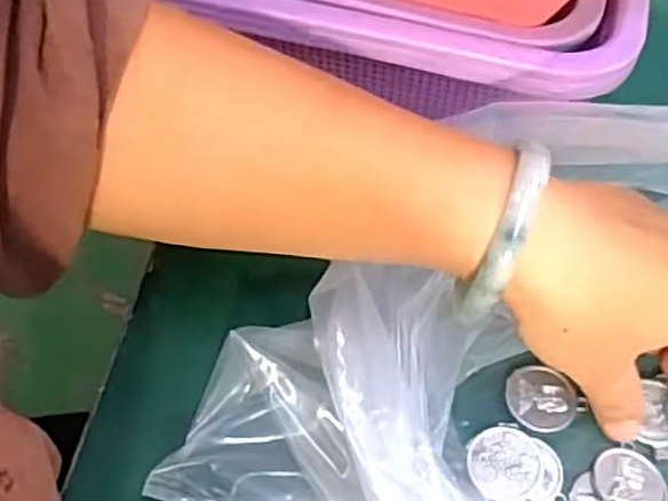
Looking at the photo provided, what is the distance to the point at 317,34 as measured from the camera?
1.055ft

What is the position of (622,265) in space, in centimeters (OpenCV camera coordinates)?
(9.6, 0.5, 25.4)

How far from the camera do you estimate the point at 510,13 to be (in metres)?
0.323

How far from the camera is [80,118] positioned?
240 mm

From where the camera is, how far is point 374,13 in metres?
0.323

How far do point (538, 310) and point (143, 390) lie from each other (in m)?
0.162

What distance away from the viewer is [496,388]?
0.323 meters

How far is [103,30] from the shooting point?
0.258 meters

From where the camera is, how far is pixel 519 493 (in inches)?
11.65

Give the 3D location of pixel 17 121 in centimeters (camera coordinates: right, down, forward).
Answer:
(-9.8, -4.0, 24.1)

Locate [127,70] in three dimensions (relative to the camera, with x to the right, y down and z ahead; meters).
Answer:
(-0.067, -0.059, 0.253)

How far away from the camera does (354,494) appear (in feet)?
0.927

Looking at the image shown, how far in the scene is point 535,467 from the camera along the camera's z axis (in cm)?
30.0
